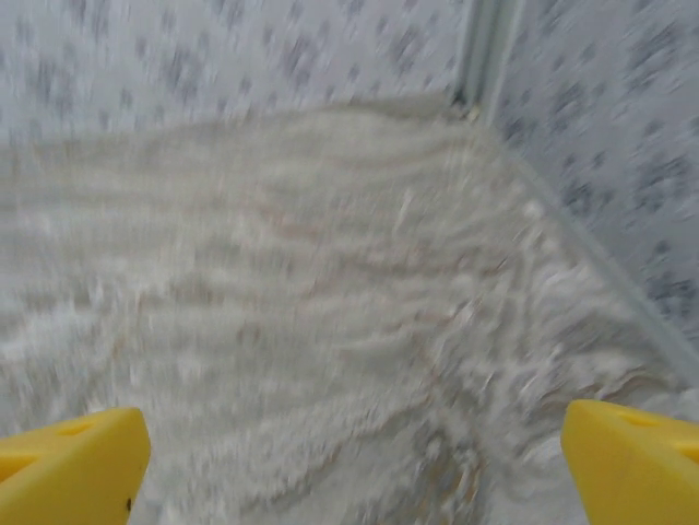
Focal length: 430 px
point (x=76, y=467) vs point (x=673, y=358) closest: point (x=76, y=467)
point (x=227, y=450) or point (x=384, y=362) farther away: point (x=384, y=362)
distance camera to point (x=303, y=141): 39.5 cm
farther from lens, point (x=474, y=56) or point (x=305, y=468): point (x=474, y=56)
